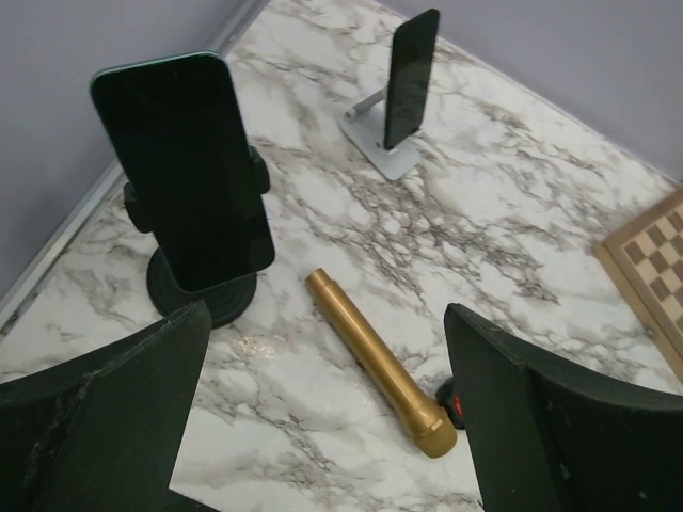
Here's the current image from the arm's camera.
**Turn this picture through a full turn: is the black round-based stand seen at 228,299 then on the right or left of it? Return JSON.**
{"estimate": "left"}

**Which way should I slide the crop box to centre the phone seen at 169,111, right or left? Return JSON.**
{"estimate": "left"}

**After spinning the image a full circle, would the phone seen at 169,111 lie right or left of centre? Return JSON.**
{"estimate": "left"}

